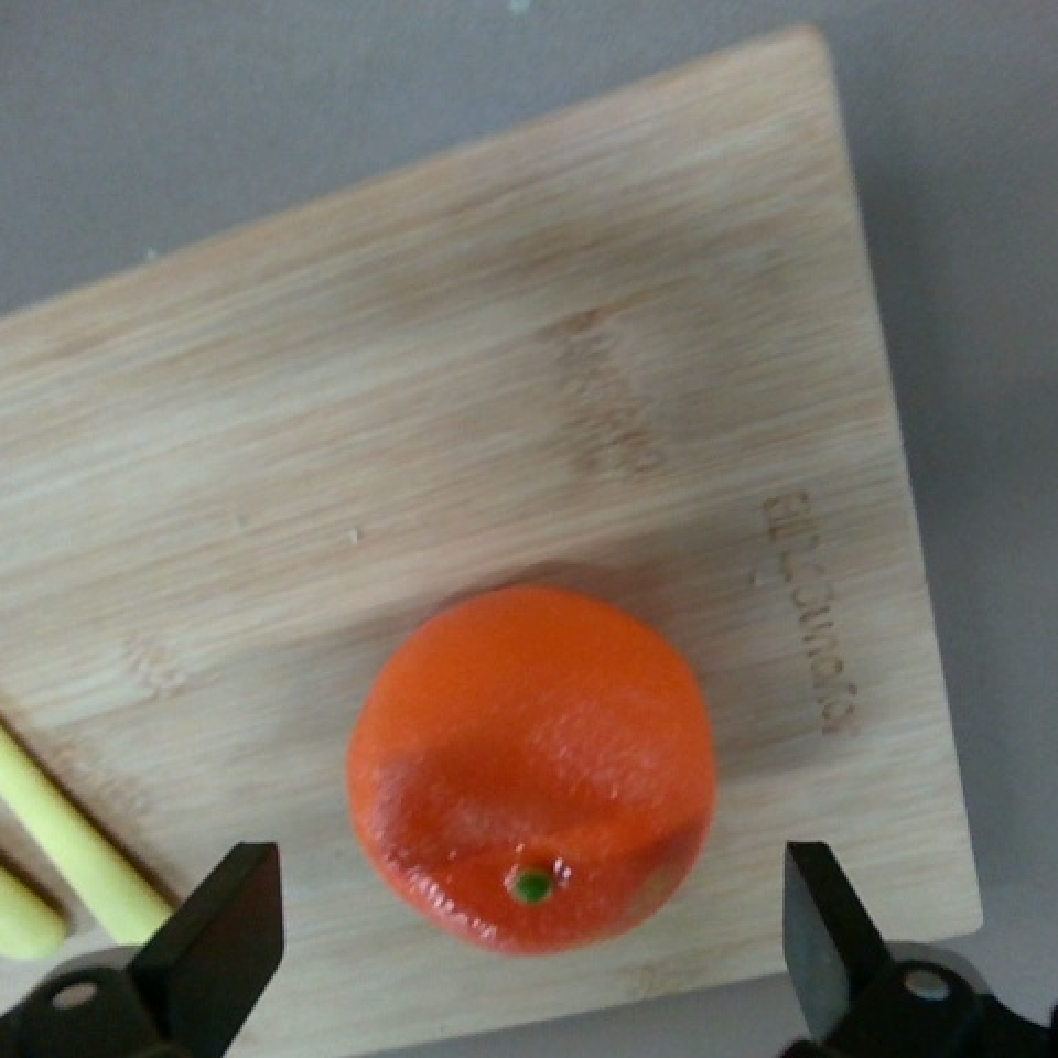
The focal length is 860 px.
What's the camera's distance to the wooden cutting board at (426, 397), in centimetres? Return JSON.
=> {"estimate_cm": 17.3}
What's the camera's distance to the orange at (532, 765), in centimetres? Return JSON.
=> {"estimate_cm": 15.2}
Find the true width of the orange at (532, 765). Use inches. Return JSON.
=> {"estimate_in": 2.8}
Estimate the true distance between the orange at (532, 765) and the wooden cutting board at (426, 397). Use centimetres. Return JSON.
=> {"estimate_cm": 7.6}
